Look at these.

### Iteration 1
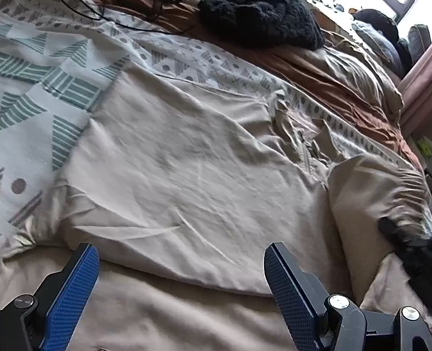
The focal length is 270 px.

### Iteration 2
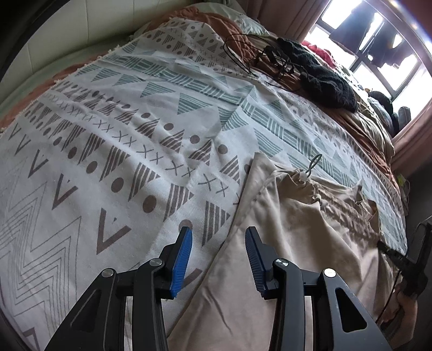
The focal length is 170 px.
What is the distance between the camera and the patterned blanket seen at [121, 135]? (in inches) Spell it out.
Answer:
Seven inches
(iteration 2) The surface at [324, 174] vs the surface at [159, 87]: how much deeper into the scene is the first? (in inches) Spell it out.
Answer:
Two inches
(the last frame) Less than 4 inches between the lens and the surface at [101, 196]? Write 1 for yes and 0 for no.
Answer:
0
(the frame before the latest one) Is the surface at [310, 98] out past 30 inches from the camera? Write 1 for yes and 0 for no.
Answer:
0
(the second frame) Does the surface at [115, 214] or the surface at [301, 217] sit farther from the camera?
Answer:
The surface at [301, 217]
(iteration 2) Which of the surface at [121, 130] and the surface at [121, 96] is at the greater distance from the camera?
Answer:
The surface at [121, 96]
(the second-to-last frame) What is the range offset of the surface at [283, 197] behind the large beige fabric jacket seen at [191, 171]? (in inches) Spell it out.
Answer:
Two inches
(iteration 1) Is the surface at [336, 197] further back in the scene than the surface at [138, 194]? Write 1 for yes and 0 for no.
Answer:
1
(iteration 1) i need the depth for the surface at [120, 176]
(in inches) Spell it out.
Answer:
Ten inches
